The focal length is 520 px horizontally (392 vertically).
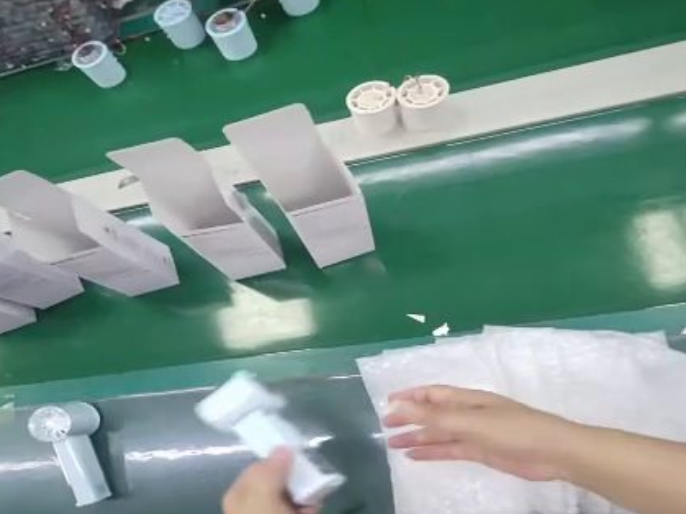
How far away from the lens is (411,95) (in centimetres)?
65.0

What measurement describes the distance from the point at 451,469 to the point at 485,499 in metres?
0.044

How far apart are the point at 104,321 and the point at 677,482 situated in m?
0.763

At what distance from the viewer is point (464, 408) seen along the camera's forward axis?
0.355 m

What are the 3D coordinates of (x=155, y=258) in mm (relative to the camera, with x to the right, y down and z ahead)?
(-225, 5, 613)

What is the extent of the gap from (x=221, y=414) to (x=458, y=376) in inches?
8.93

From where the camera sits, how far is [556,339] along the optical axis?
485 mm

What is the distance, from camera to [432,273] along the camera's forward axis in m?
0.594

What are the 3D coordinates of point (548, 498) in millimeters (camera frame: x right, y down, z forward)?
(184, 282, 425)

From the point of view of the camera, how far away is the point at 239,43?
0.778 m

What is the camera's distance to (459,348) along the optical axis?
1.639 ft

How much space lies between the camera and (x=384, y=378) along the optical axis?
499 millimetres

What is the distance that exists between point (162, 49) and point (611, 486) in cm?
91.6

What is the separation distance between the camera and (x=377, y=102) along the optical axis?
65.8 cm

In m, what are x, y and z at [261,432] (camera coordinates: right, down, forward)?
(-0.067, 0.191, 0.394)

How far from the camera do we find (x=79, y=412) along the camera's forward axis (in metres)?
0.577
